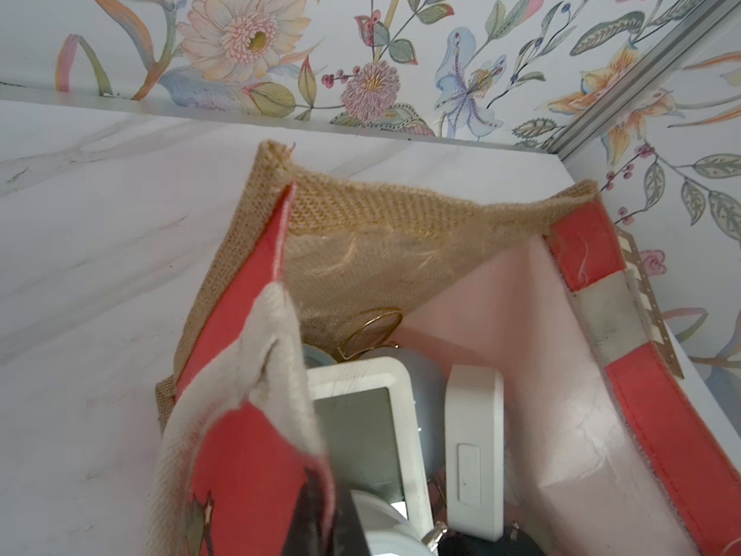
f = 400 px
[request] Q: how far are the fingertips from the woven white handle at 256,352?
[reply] Approx. 3.8 centimeters.
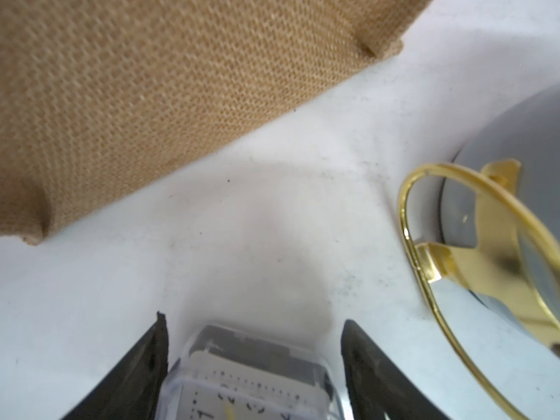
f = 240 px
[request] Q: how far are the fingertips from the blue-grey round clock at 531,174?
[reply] Approx. 9.8 centimeters.
